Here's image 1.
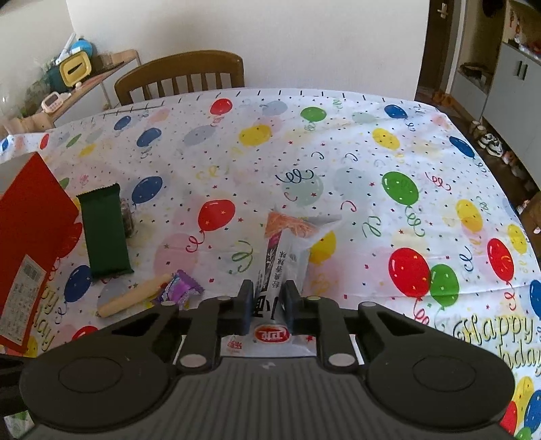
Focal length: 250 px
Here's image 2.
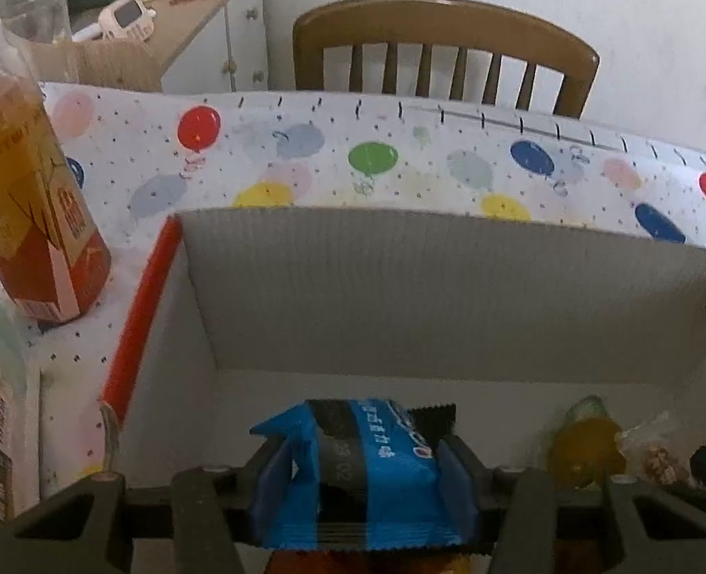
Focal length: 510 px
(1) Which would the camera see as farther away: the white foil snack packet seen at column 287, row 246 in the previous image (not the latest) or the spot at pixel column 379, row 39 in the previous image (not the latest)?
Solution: The spot at pixel column 379, row 39 in the previous image (not the latest)
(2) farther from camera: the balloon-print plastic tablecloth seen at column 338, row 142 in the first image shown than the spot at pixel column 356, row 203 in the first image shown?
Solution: Yes
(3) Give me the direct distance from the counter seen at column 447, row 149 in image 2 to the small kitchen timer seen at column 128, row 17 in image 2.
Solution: 400 millimeters
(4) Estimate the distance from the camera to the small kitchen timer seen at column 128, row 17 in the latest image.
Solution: 491 millimeters
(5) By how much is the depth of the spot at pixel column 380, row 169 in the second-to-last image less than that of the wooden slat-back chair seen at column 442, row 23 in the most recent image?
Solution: 390 millimeters
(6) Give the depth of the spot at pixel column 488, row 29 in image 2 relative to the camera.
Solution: 651 millimeters
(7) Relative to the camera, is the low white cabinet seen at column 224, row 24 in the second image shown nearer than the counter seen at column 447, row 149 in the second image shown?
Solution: No
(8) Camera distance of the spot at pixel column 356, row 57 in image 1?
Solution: 824 millimeters
